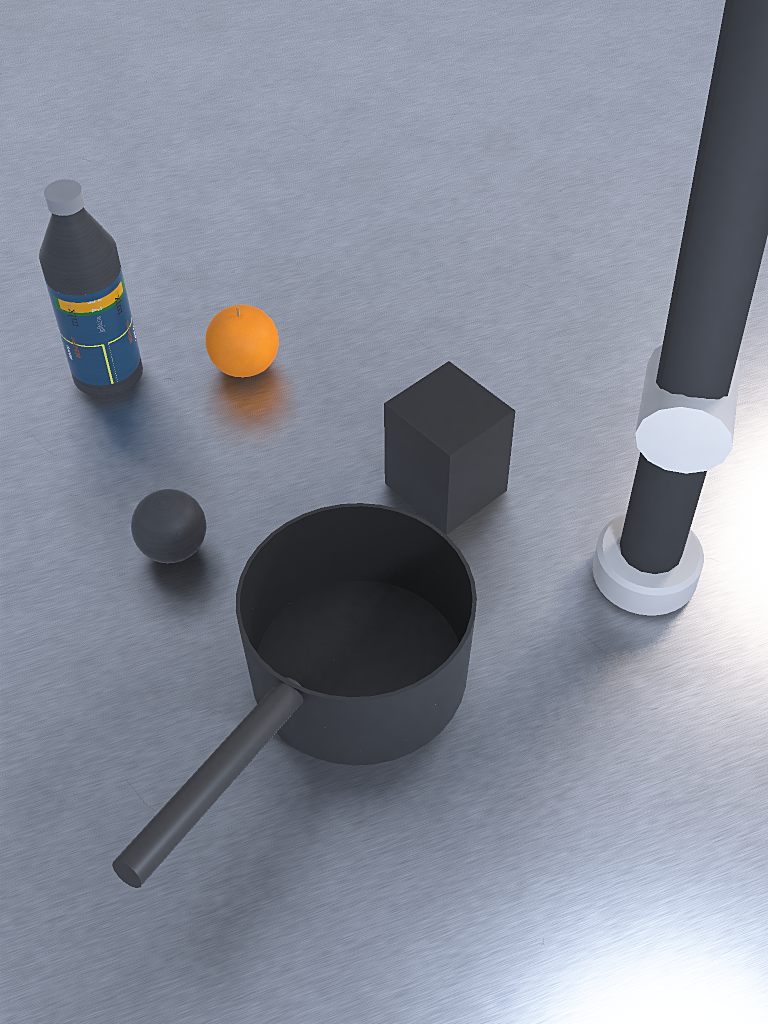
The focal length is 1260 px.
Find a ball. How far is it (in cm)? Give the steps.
Location: (168, 526)
Edges: (131, 526), (205, 526)
Span in the image = 205 - 131 = 74 px
True span ≈ 5.8 cm
Distance from the camera = focal length · true span / span in the image = 1260 · 5.8 / 74 = 98.8 cm
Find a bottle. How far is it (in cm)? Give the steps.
Location: (88, 295)
Edges: (50, 296), (123, 278)
Span in the image = √((123 - 50)² + (296 - 278)²) = 75 px
True span ≈ 6.3 cm
Distance from the camera = focal length · true span / span in the image = 1260 · 6.3 / 75 = 105.8 cm
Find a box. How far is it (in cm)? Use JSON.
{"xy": [447, 446], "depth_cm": 96.9}
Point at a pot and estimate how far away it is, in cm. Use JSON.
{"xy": [336, 637], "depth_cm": 97.4}
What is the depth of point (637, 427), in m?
0.844
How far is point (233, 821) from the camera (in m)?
0.883
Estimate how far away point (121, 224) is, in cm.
130.1
